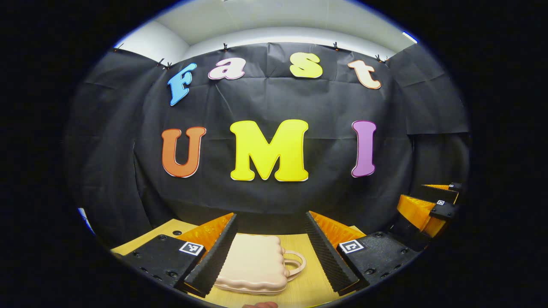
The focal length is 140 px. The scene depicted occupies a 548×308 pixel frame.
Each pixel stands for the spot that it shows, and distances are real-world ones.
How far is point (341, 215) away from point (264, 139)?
20.87 inches

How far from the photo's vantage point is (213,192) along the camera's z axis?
0.540m

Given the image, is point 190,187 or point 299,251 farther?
point 190,187

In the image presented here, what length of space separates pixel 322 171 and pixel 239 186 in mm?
344

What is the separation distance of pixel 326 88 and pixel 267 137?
37.0 cm

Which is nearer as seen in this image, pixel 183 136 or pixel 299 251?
pixel 299 251

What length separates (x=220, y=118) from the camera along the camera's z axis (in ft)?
1.748

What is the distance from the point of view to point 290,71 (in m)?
0.514

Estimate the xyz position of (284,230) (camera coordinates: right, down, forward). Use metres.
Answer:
(0.050, 0.395, 0.536)

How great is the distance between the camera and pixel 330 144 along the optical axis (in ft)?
1.667

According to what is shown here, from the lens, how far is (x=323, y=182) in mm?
521

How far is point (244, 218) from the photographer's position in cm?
54.1

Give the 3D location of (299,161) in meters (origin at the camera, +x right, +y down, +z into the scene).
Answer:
(0.100, 0.027, 0.518)

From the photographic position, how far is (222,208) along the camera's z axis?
0.541 meters

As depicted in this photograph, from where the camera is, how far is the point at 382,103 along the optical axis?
487 mm

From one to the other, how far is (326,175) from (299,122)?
0.860 ft
